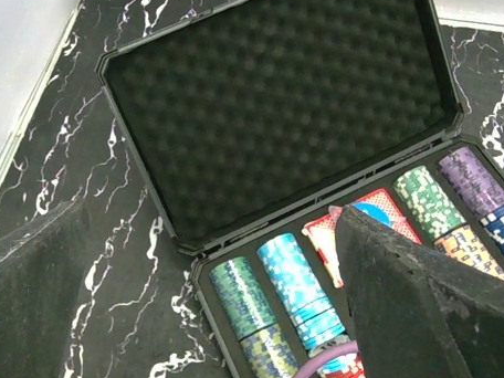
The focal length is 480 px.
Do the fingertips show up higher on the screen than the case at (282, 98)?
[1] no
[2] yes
1
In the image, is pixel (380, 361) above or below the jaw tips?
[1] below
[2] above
1
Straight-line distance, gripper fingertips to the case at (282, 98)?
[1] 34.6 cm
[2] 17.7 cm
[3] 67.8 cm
1
